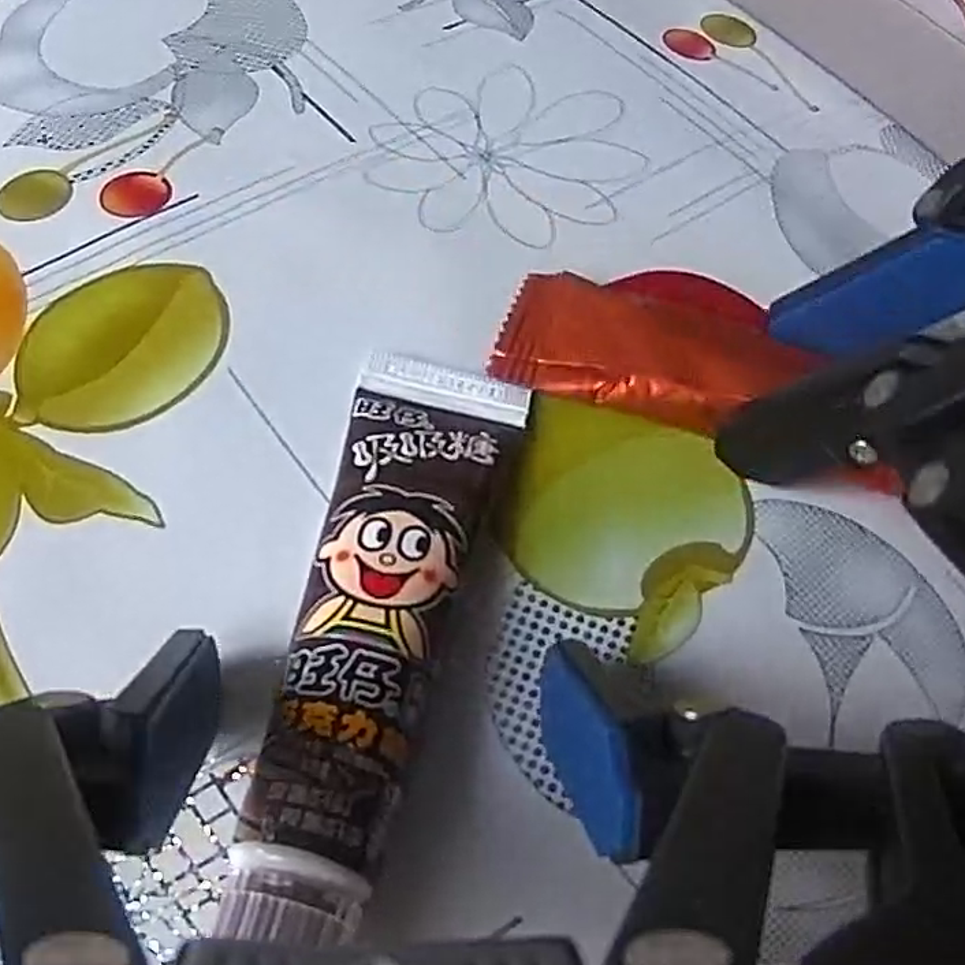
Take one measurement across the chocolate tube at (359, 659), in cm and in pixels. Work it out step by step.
Actual span ≈ 2.3 cm
Edges: (291, 641), (430, 679)
Apparent span = √((430 − 291)² + (679 − 641)²) = 144 px
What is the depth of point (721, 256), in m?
0.23
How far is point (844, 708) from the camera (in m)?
0.17
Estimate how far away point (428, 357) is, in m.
0.21
